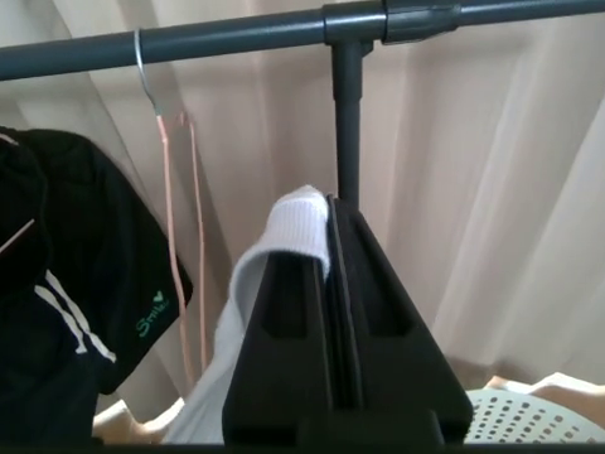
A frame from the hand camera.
What's the distance to point x=439, y=318 from the camera position?
1: 967 millimeters
2: 333 millimeters
3: 567 millimeters
4: 1648 millimeters
1
What's the as-the-crow-flies distance from point x=296, y=86 to point x=532, y=67?
1: 331 millimeters
2: 206 millimeters
1
From the camera's point of view, is point x=213, y=198 more than 500 millimeters away?
1: No
2: Yes
2
What's the length of the vector from point x=367, y=201 to point x=541, y=421?
1: 514 millimeters
2: 736 millimeters
3: 1055 millimeters
2
Of the two, point x=296, y=86 and point x=367, y=201, which is closest to the camera?
1: point x=367, y=201
2: point x=296, y=86
2
How far apart, point to point, are point x=213, y=198 and point x=439, y=318?
1: 605 millimeters
2: 2154 millimeters
3: 1142 millimeters
4: 4062 millimeters
1
